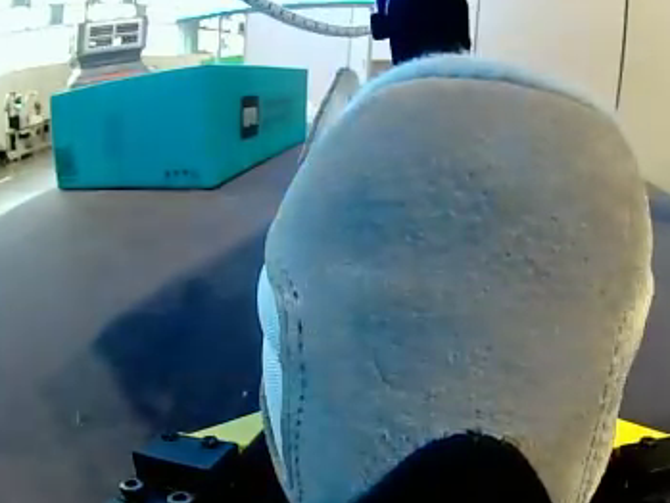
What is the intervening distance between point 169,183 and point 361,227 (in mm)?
448

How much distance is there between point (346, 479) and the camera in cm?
6.7

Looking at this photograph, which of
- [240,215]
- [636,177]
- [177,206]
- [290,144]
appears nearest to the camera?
[636,177]

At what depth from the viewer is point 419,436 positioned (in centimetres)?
6.4

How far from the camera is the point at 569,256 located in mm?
60

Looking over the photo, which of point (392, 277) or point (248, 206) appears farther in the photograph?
point (248, 206)

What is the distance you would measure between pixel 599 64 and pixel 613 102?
22.5 centimetres

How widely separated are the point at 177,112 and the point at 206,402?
36.6cm

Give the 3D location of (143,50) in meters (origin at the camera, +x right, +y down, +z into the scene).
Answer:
(-1.678, -1.601, 2.799)

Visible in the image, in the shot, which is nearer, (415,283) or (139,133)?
(415,283)

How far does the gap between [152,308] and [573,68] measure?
222.4cm

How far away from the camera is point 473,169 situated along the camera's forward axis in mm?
62

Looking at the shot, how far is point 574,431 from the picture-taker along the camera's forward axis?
6.0 cm

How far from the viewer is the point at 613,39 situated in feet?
5.064

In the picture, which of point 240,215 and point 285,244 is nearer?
point 285,244

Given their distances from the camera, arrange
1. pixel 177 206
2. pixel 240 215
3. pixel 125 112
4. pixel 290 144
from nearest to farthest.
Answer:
pixel 240 215 < pixel 177 206 < pixel 125 112 < pixel 290 144

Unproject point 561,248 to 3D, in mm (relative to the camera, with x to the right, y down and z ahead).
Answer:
(37, -1, 60)

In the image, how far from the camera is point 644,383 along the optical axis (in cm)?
14.1

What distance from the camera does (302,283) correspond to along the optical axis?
2.89 inches

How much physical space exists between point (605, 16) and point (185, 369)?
2.345 m

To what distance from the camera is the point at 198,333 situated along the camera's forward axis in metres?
0.201

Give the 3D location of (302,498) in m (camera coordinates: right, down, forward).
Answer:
(-0.009, 0.050, 0.072)

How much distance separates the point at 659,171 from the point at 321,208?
2.463 m
